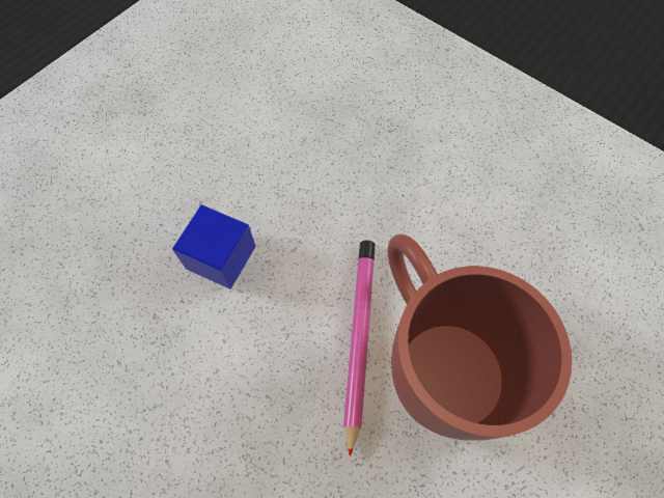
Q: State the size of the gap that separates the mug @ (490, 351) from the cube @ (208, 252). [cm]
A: 9.1 cm
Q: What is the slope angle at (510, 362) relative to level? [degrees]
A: 82°
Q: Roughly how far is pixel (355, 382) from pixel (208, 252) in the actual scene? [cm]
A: 12.2 cm
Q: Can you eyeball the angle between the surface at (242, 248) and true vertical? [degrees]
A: 0°
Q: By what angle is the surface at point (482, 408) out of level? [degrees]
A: 0°
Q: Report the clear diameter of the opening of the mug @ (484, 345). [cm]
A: 7.4 cm
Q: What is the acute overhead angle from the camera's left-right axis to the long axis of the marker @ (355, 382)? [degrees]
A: 84°
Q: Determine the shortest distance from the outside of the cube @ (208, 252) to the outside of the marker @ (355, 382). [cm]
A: 7.3 cm
